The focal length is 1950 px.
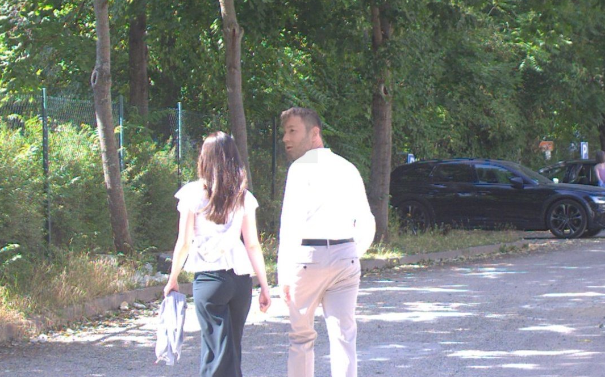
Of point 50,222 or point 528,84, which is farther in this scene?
point 528,84

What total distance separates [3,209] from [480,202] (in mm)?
18534

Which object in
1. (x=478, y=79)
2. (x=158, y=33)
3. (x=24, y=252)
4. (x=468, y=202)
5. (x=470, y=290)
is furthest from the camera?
(x=478, y=79)

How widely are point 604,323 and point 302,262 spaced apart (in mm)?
7230

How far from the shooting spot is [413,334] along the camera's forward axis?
53.2ft

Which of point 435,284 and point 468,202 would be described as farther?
point 468,202

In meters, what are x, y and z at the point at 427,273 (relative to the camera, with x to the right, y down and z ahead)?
(1.53, 1.03, 23.79)

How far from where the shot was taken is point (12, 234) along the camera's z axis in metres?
17.6

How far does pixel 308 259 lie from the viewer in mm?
10005

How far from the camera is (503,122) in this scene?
43218 mm

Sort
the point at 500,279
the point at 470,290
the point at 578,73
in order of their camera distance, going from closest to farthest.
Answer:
1. the point at 470,290
2. the point at 500,279
3. the point at 578,73

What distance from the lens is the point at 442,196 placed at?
36.0 m

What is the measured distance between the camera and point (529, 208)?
35455 mm

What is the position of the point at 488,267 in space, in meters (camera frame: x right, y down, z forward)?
(2.38, 1.00, 24.84)

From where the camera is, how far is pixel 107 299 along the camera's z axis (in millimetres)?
18043

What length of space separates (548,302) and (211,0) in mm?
10144

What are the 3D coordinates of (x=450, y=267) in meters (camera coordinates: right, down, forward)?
(1.90, 1.01, 24.95)

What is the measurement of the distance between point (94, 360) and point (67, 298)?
3146 mm

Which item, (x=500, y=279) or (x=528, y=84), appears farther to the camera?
(x=528, y=84)

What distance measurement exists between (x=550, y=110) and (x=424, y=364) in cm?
3167

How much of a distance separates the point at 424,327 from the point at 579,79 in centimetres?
2816

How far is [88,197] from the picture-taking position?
20.3 meters

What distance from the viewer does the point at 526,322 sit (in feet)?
55.3
